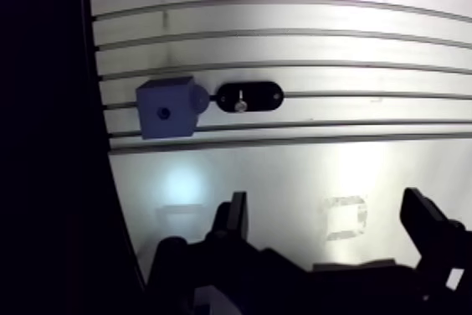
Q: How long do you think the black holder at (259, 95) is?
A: around 111 millimetres
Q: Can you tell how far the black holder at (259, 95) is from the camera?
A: around 487 millimetres
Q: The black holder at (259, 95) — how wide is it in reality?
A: around 44 millimetres
